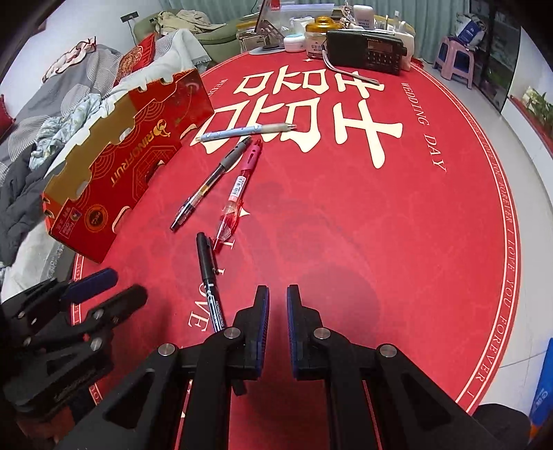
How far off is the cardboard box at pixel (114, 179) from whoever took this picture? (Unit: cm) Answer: 19.1 centimeters or so.
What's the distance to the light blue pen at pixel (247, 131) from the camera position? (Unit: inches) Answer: Somewhere near 9.6 inches.
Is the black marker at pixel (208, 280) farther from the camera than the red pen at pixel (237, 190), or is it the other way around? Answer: The red pen is deeper.
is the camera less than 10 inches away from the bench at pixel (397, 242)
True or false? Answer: True
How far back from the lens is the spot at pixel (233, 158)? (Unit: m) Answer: Roughly 0.224 meters from the viewpoint.
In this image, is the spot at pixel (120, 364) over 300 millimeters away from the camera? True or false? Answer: False
